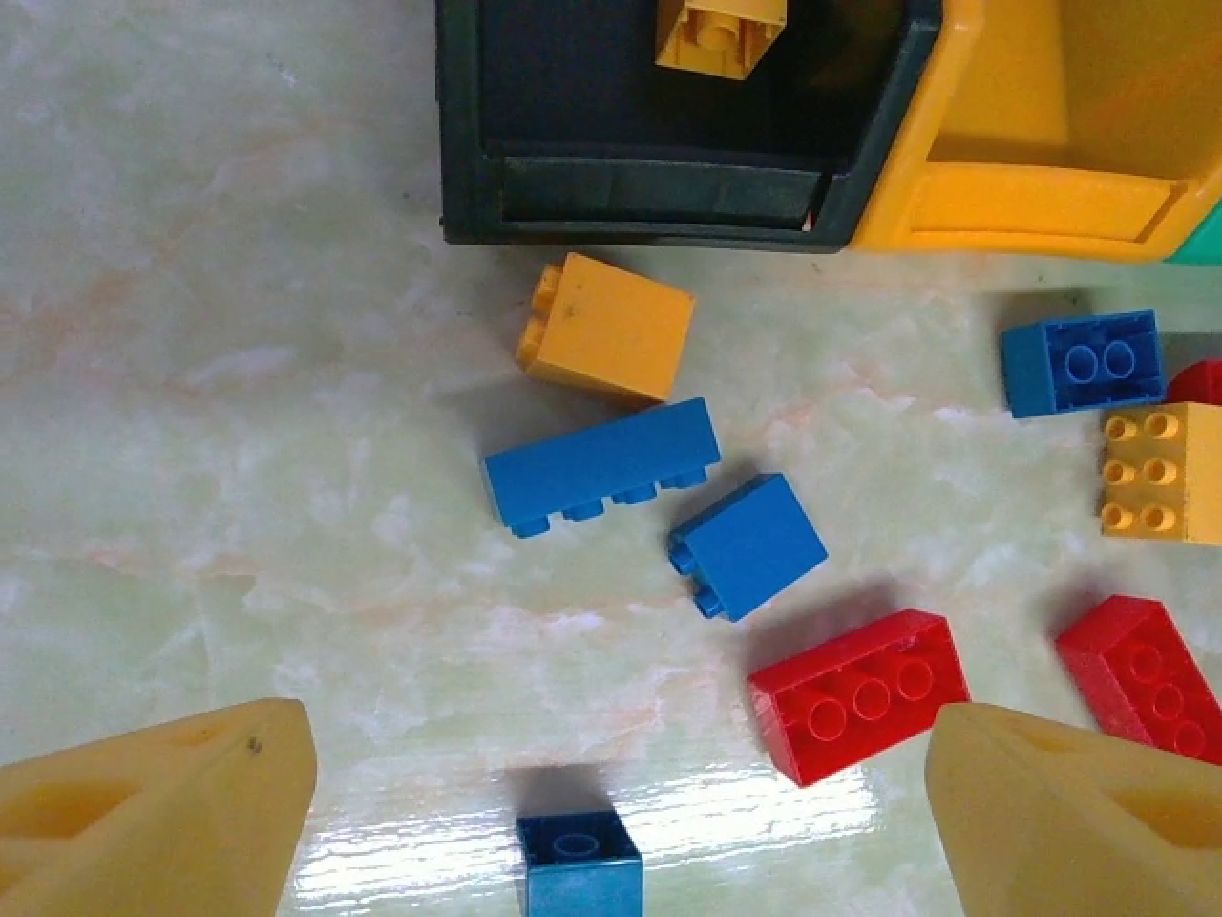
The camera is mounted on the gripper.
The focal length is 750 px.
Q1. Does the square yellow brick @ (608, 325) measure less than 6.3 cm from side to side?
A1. Yes

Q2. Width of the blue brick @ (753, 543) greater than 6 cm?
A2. No

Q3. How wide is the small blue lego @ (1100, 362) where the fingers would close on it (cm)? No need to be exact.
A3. Close to 3 cm.

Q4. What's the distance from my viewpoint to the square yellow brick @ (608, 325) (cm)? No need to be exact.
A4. That's 21 cm.

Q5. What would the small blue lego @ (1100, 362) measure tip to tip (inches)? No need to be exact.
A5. I'd put the small blue lego @ (1100, 362) at 2 in.

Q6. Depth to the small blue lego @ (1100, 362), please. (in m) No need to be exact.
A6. Looks like 0.26 m.

